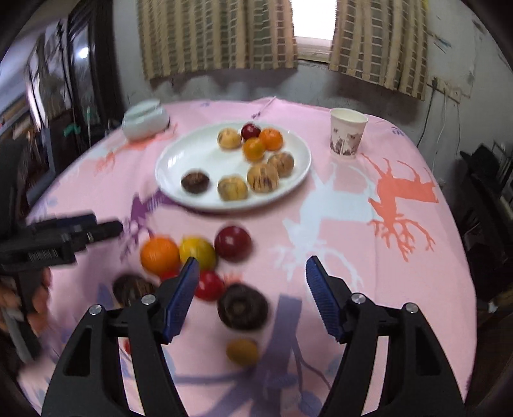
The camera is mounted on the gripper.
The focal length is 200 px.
**Question:** Which way does the paper cup slide in the picture if it's pulled toward the dark red plum, left or right?
**Answer:** left

**Question:** Suppose wrapping paper unrolled sideways across the frame reached the dark red plum first and the paper cup second. Which edge, right or left, did it start at?
**Answer:** left

**Question:** In image coordinates where y increases downward, which object has the bigger y value: the dark red plum or the paper cup?
**Answer:** the dark red plum

**Question:** By the rule that equal-sized things look smaller with distance, which of two equal-sized objects at these positions would seem largest, the paper cup or the dark red plum?
**Answer:** the dark red plum

**Question:** Which of the dark red plum or the paper cup could the wrist camera touch with a shorter straight move?
**Answer:** the dark red plum

